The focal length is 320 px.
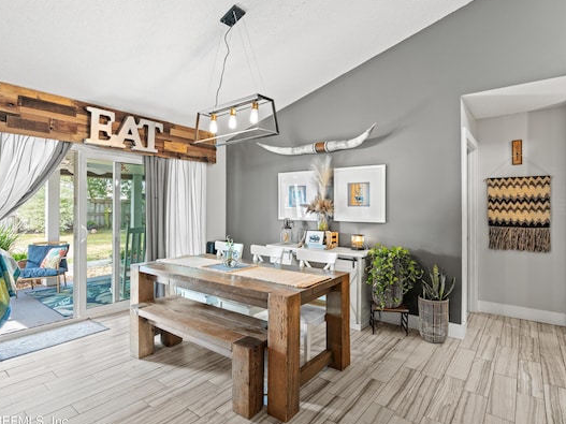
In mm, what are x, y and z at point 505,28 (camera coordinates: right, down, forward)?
(2096, -1729, 2927)

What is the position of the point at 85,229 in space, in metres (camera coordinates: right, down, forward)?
(-2.25, 0.20, 3.71)

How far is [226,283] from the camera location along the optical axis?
2.25 m

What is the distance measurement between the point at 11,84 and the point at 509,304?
5680mm

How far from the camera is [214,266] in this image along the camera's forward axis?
9.20ft

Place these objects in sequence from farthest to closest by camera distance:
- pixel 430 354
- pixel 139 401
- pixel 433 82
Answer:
pixel 433 82
pixel 430 354
pixel 139 401

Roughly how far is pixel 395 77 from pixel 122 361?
3898mm

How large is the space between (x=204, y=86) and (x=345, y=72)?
67.4 inches

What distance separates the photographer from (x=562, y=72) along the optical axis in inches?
106

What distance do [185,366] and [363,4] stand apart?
11.5ft

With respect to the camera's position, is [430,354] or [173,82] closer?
[430,354]

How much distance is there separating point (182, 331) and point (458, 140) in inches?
121

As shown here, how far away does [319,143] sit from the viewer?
3.99 m

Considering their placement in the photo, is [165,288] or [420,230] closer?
[420,230]

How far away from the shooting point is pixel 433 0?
2982 millimetres

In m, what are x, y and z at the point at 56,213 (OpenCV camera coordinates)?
(-3.77, 0.02, 5.42)

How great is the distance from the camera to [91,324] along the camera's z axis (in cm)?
354

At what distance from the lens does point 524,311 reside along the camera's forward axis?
3.53 metres

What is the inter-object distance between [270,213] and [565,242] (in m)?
3.49

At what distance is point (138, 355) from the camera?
2744 mm

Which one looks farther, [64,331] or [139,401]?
[64,331]

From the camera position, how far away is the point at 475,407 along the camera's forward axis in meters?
2.00

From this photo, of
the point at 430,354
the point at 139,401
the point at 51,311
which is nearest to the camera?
the point at 139,401
